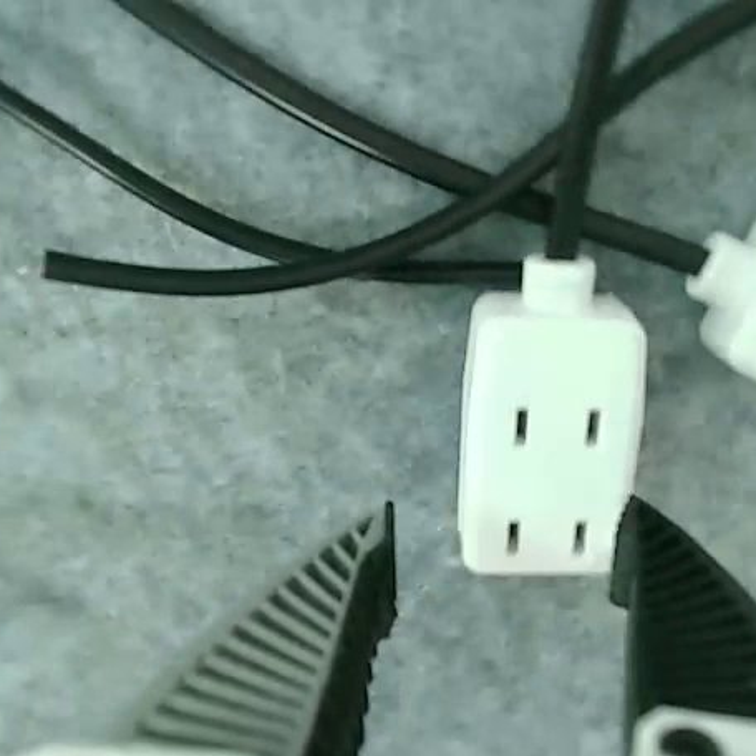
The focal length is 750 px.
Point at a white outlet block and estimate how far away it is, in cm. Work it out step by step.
Pixel: (552, 431)
Edge pixels: (545, 574), (560, 261)
Size in the image = sqrt((560 - 545)**2 + (574 - 261)**2) = 313 px
Physical size ~ 5.6 cm
Distance from the camera = focal length * physical size / size in the image = 750 * 5.6 / 313 = 13.4 cm
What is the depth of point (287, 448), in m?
0.15
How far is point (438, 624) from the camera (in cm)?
16.2
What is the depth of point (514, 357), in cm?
12.3
